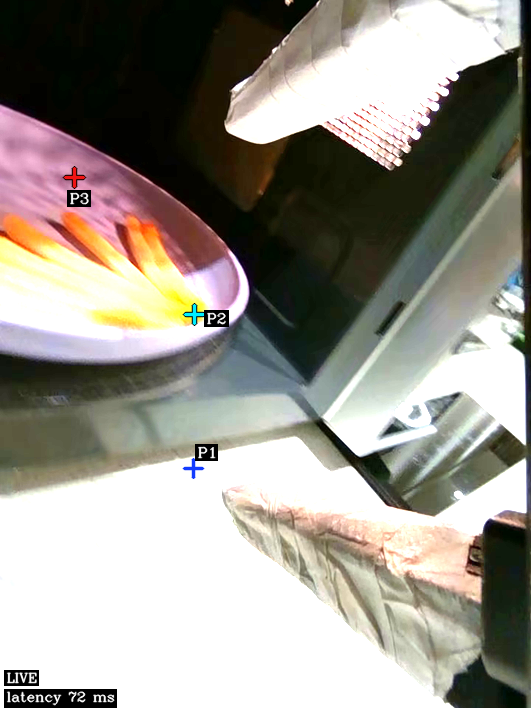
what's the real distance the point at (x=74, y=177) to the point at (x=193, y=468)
around 17.2 centimeters
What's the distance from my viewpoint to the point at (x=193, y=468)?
around 25.1 centimeters
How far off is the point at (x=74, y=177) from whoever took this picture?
around 26.6 centimeters
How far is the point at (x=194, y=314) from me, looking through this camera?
around 19.5 centimeters
